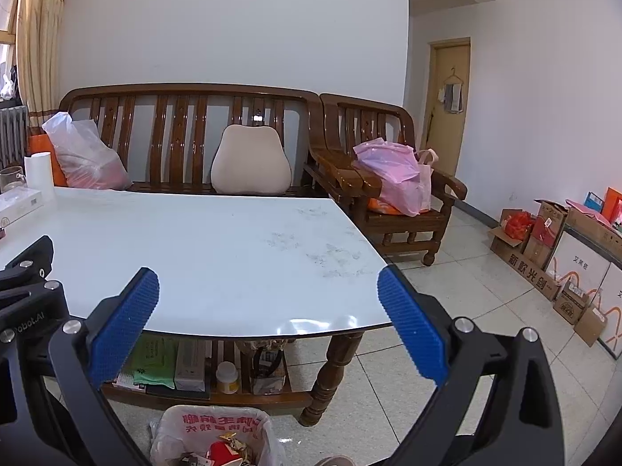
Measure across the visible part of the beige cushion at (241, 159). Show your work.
Physical span ≈ 37.9 cm
Opposite edges: (214, 159), (287, 160)
Span in pixels = √((287 − 214)² + (160 − 159)²) = 73 px
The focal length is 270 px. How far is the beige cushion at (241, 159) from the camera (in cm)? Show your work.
Depth = focal length × physical span ÷ span in pixels = 270 × 37.9 ÷ 73 = 140.2 cm
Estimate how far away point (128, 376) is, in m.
0.473
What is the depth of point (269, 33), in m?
1.448
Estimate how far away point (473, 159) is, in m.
2.238
